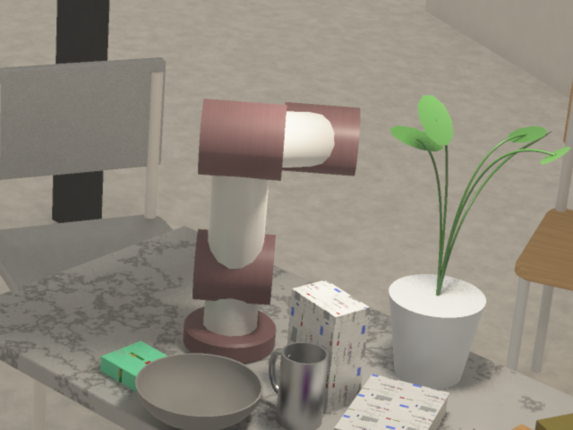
Work out how far the bowl located at (199, 391) is from the camera's viewpoint.
Approx. 2.45 m
If I drew a straight line from the bowl located at (199, 391) to the box located at (333, 332), how long would it be?
Approx. 0.23 m
Work out how far the mug located at (299, 385) is from the camera's viewpoint.
Approx. 2.35 m
Tell me the distance from the viewpoint to point (144, 222).
Approx. 3.93 m
How far is point (33, 28) from where the picture was taken?
Approx. 6.74 m
How far does the camera sit from the box located at (333, 332)?
Approx. 2.38 m
